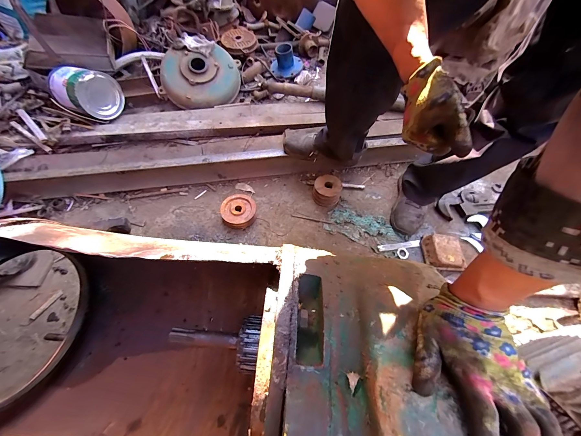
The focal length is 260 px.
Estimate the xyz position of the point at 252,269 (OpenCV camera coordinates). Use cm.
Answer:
(-9.7, 13.2, 65.8)

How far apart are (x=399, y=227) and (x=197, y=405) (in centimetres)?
72.9

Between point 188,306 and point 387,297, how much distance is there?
51.9cm

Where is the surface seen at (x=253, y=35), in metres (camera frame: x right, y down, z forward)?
(-0.175, -0.856, 1.201)

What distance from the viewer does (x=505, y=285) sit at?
25.4 centimetres

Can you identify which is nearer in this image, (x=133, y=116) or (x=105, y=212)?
(x=105, y=212)

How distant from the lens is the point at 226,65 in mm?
1092

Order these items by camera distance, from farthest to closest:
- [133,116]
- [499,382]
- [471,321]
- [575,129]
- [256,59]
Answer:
[256,59] > [133,116] > [471,321] > [499,382] > [575,129]

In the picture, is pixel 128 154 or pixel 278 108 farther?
pixel 278 108

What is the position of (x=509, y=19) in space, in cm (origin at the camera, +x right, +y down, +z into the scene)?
(86.2, -78.3, 101.0)

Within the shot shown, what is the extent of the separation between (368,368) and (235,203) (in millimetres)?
655

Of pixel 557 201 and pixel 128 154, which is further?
pixel 128 154

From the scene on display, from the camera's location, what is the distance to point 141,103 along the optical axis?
1.071m

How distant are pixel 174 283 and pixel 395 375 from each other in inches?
21.93

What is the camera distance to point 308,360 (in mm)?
345

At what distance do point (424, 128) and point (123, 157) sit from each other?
3.116 ft

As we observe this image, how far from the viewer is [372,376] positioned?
0.297 meters

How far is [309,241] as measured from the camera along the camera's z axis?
32.61 inches

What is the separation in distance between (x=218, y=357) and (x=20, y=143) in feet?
3.324

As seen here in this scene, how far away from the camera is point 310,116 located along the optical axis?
105.4 centimetres

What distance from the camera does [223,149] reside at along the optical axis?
3.163ft

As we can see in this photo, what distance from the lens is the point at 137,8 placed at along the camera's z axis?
1195mm

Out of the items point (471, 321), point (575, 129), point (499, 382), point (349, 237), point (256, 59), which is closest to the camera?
point (575, 129)
